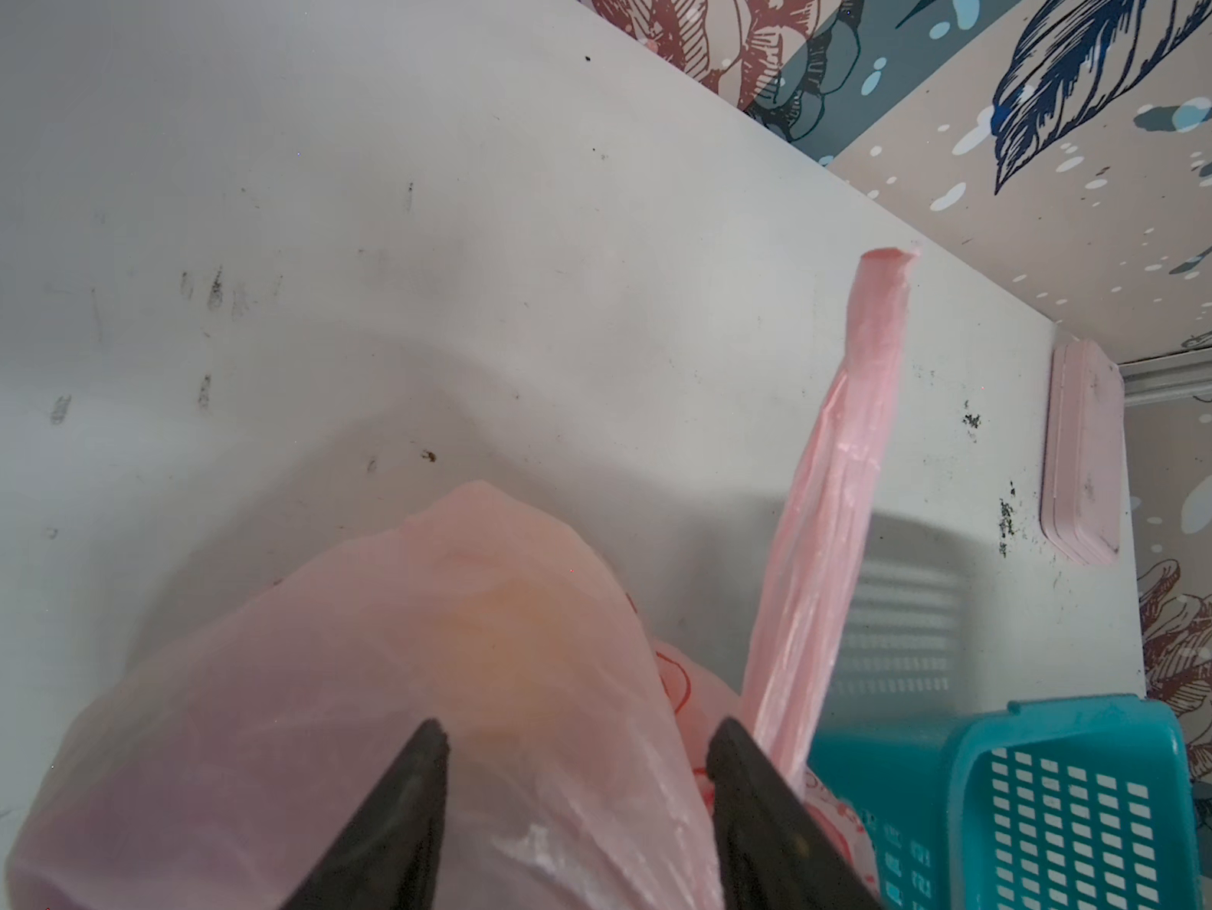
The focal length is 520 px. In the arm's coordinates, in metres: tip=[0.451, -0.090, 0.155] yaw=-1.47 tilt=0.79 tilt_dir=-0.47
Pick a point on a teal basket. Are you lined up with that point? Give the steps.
Teal basket: pixel (1026, 813)
Going straight down, the gripper lands at: (409, 636)
Offset right in the picture ≈ 0.415 m
Offset up in the picture ≈ -0.137 m
Picture right, in the arm's axes = (cos(yaw), sin(yaw)) = (cos(-1.47), sin(-1.47)) = (0.101, -0.995)
Picture up, in the arm's axes = (-sin(yaw), cos(yaw)) = (0.995, 0.101)
Move = offset right * picture right + offset up * picture up = 0.415 * (0.101, -0.995) + (-0.137) * (0.995, 0.101) = (-0.094, -0.427) m
Target = tip + move = (0.451, -0.090) + (-0.094, -0.427) = (0.357, -0.517) m
Length of the move = sqrt((-0.094)^2 + (-0.427)^2) = 0.437 m
Lined up (within 0.02 m)? 0.437 >= 0.02, so no
